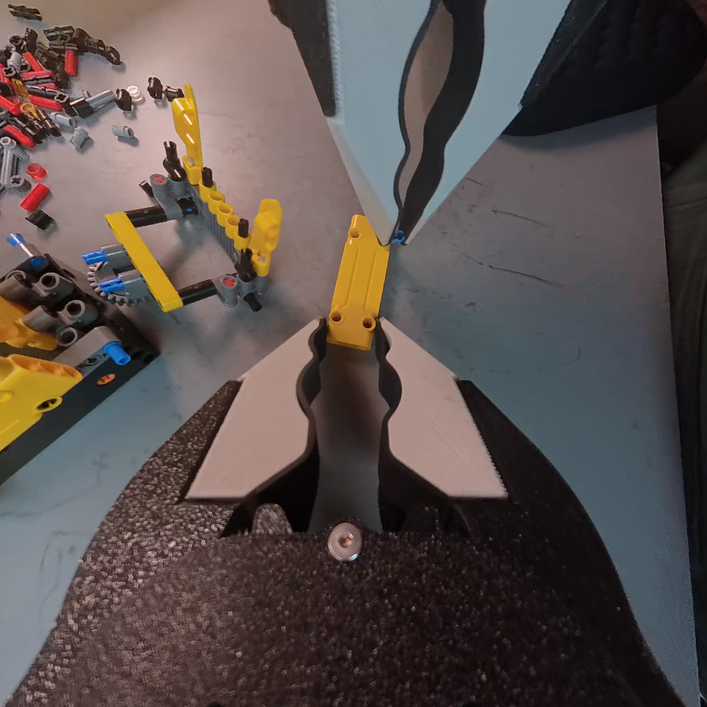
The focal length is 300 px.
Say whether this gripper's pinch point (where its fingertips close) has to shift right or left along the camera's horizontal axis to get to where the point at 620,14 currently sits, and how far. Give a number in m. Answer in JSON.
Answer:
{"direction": "right", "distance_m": 0.168}

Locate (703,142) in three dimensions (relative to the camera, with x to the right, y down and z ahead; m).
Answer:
(0.226, -0.136, 0.191)

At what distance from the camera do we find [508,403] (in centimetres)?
15.1

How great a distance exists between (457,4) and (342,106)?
0.127 feet

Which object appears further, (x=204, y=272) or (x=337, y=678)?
(x=204, y=272)

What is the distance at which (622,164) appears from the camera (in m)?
0.19

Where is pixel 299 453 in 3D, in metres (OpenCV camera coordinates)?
(-0.013, 0.024, 0.072)

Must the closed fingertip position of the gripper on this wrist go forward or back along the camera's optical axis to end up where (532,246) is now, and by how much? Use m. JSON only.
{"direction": "forward", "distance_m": 0.020}

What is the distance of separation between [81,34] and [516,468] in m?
0.31

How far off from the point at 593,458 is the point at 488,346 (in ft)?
0.24

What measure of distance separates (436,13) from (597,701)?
0.17m

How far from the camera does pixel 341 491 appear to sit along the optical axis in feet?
0.45

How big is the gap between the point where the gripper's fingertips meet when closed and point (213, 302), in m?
0.07

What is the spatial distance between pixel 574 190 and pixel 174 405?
258mm

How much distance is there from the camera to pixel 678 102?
215 millimetres

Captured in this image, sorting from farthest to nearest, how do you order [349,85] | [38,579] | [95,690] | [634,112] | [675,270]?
[634,112]
[675,270]
[38,579]
[349,85]
[95,690]

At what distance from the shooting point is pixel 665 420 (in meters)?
0.15

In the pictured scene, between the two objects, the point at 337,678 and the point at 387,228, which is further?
the point at 387,228

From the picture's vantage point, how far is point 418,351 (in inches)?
4.27

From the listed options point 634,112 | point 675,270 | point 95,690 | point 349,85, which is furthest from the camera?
point 634,112

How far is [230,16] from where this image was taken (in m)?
0.20

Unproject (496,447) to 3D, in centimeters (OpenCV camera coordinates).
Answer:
(3.6, 2.3, 7.4)

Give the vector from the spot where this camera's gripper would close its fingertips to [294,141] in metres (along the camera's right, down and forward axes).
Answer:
(-0.036, -0.113, 0.026)

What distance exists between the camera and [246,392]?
0.297 ft

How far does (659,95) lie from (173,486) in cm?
33.5

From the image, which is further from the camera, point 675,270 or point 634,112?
point 634,112

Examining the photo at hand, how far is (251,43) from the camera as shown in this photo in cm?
19.3
